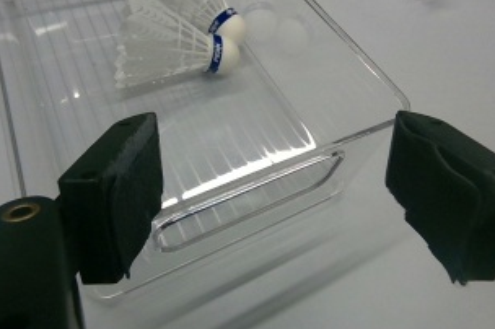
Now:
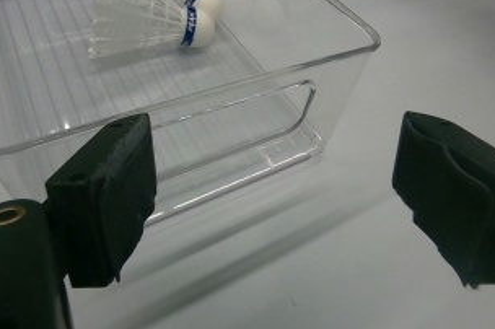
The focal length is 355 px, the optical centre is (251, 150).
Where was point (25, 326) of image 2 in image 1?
on the gripper
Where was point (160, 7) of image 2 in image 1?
[187, 39]
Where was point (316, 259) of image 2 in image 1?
[333, 304]
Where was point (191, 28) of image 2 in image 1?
[217, 59]
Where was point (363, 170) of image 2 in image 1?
[381, 210]
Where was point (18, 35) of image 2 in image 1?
[45, 56]
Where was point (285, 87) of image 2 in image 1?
[316, 157]
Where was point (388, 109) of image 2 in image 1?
hidden
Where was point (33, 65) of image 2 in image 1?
[61, 92]
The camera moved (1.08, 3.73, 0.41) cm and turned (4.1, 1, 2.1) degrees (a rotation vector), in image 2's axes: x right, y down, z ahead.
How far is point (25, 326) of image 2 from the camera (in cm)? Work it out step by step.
In image 1: it moves with the camera, so can't triangulate
Depth by eye ≈ 4.9 cm
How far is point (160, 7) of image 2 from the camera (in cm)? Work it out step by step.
In image 1: (187, 39)
Lens distortion: small
Corrected for the turn = (187, 39) rotated by (-4.1, -1, -2.1) degrees = (178, 68)
Shift in y = 68 − 7 = 61 px
Pixels from centre = 68 − 150 = -82 px
Depth = (focal length × move down − pixels from centre × move ahead) ÷ shift = (355 × 3.73 − (-82) × 0.41) ÷ 61 = (1324.15 − (-33.62)) ÷ 61 = 1357.77 ÷ 61 = 22.3 cm
